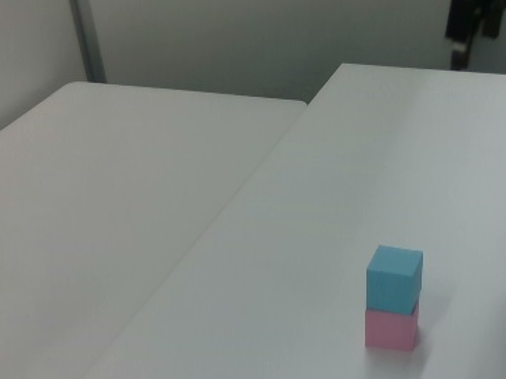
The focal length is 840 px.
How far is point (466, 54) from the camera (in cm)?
103.6
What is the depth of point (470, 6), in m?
0.973
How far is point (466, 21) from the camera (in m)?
0.985
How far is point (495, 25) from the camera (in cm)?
109.3
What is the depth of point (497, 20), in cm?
108.8
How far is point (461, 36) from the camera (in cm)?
99.9
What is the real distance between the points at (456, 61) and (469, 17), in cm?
7.1
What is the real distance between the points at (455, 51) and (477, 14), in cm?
5.0
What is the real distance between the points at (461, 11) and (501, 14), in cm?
12.4
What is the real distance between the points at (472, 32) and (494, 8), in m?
0.099
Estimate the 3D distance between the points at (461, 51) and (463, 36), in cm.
3.5
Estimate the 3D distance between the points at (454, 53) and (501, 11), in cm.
10.3
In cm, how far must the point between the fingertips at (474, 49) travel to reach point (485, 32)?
4.4
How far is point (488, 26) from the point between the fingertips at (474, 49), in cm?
4.5
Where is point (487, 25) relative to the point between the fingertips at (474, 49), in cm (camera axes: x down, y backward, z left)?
-3.6, -1.9, -2.0
